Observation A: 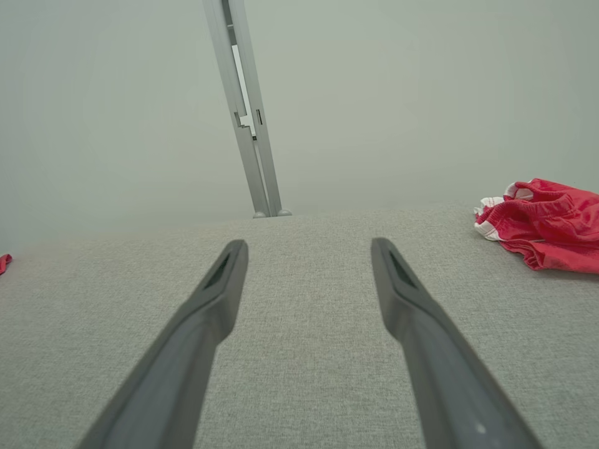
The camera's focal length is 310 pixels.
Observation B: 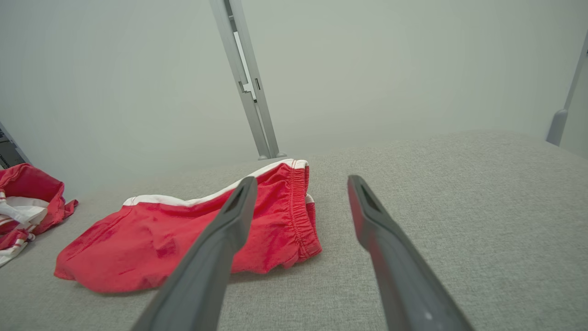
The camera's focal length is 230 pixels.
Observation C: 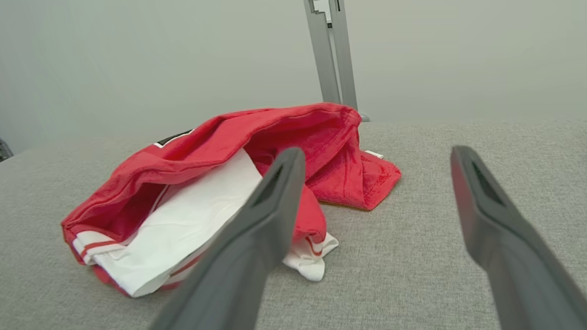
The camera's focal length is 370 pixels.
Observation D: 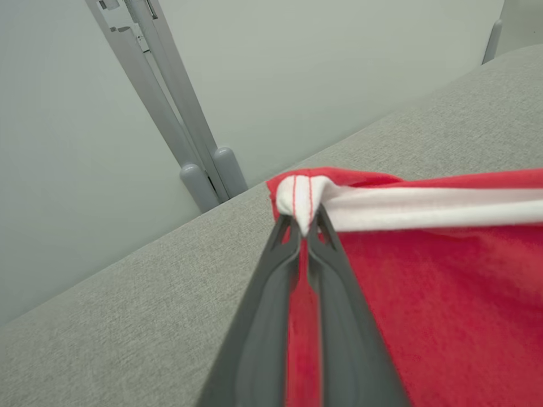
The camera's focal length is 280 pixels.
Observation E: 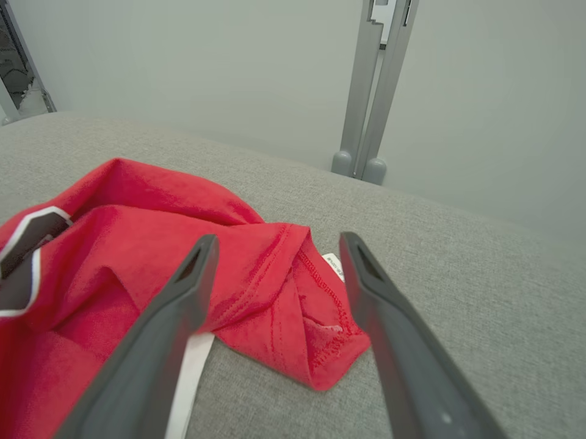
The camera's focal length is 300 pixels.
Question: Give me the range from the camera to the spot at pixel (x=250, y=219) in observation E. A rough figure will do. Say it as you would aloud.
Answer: two hundred thirteen millimetres

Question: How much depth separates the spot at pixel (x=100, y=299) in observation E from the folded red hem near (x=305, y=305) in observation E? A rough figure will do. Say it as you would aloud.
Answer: thirty-one millimetres

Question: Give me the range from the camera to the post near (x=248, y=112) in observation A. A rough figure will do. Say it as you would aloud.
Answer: seven hundred twenty-seven millimetres

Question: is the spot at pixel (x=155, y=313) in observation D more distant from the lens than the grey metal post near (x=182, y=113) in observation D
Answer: no

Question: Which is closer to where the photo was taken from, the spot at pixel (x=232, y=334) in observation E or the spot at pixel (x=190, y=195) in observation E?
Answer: the spot at pixel (x=232, y=334) in observation E

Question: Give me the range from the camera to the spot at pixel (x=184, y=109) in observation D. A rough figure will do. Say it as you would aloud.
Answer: four hundred fifty-nine millimetres

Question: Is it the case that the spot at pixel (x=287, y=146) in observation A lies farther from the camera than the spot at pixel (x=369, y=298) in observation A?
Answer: yes

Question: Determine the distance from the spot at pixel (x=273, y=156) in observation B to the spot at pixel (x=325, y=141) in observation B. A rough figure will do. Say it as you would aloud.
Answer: one hundred ninety-nine millimetres

